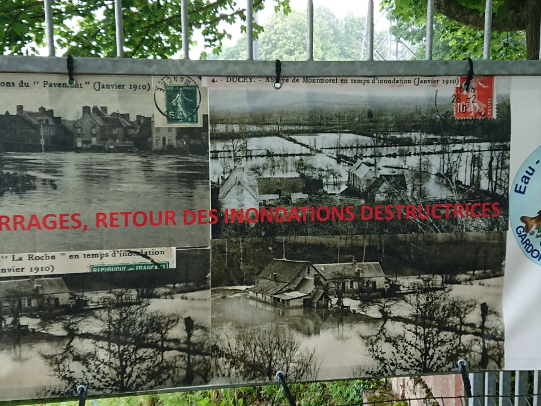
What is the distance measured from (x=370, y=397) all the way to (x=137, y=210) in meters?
4.69

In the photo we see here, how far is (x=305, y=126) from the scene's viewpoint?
2301 millimetres

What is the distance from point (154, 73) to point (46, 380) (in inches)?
61.9

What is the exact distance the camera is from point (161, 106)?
7.15 feet

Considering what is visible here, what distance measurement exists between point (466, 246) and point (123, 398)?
589 centimetres

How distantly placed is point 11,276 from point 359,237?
170 cm

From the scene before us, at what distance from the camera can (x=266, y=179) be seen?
2290 millimetres

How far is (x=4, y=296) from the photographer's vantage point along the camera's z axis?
216 centimetres

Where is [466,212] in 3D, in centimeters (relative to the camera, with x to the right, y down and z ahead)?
(102, 5, 246)

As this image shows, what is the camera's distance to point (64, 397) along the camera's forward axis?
2.26 metres

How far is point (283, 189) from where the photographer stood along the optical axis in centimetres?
231

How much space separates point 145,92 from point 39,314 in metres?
1.18

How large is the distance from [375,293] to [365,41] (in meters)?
1.43

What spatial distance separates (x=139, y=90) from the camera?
7.10 feet

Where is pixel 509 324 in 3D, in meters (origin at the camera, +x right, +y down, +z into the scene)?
(1.29, 0.65, 2.55)

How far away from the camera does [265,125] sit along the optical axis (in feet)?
7.46

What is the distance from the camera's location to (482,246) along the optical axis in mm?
2488

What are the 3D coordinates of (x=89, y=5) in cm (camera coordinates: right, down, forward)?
(-163, -178, 411)
